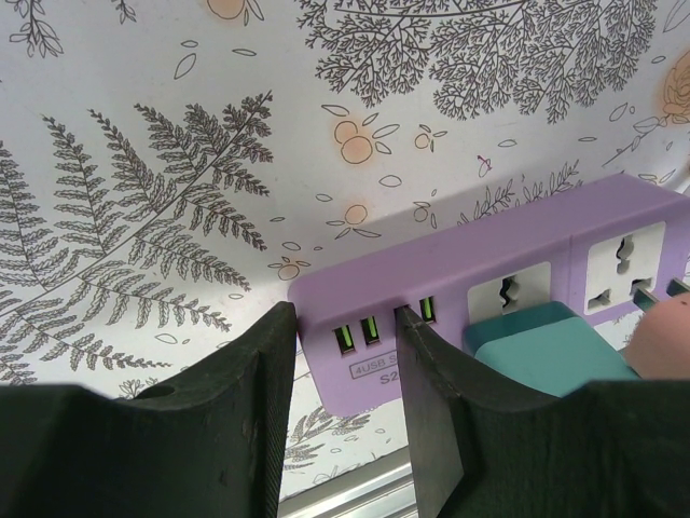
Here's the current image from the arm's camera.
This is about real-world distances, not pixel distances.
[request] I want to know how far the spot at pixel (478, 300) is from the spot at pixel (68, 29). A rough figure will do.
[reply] 151 mm
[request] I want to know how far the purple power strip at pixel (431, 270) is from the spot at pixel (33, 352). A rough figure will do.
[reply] 148 mm
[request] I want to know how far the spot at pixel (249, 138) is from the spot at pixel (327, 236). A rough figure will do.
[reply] 46 mm
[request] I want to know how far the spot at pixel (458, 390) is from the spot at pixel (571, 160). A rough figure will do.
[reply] 138 mm
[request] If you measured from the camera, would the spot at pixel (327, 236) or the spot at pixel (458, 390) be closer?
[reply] It looks like the spot at pixel (458, 390) is nearer.
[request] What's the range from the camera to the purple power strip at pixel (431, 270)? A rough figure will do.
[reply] I'd estimate 151 mm.
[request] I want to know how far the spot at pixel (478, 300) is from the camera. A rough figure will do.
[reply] Approximately 151 mm.
